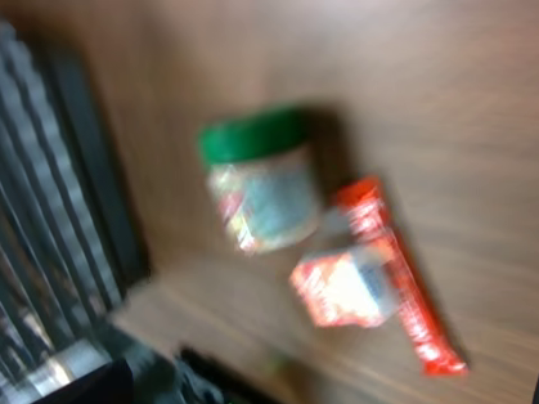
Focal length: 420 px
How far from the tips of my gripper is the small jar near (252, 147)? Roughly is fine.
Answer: 0.18m
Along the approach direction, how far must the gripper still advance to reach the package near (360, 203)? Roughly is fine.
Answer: 0.19m
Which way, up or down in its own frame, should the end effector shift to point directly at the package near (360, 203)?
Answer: Down
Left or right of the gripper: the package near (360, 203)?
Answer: Right
